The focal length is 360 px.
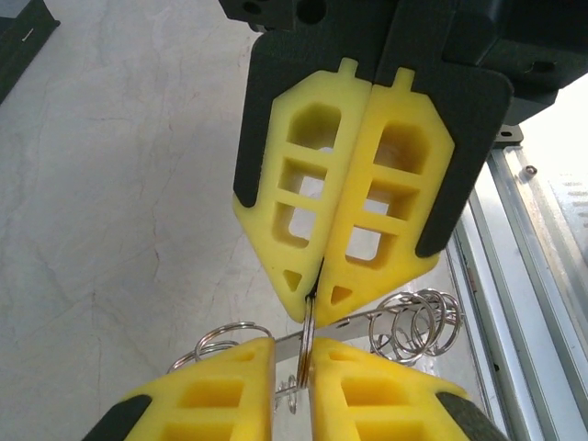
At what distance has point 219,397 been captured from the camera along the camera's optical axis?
73 millimetres

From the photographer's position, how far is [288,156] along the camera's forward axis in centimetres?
8.1

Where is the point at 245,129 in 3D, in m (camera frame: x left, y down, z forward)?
(0.010, -0.021, 0.082)

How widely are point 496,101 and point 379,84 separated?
22 millimetres

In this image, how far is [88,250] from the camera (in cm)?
29.2

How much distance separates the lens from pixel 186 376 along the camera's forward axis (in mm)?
71

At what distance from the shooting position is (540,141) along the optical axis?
13.97 inches

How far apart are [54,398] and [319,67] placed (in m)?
0.28

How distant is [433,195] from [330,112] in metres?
0.03

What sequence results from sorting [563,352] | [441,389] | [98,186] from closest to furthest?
[441,389] < [563,352] < [98,186]

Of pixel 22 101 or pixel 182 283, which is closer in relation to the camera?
pixel 182 283

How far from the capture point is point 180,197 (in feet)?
1.04

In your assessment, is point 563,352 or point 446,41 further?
point 563,352

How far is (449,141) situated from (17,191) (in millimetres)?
370

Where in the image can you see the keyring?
[412, 322]

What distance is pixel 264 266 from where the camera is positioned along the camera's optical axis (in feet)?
0.30

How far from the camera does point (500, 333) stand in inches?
10.28

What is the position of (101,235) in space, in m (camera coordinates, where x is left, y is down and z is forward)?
(0.156, 0.012, 0.299)
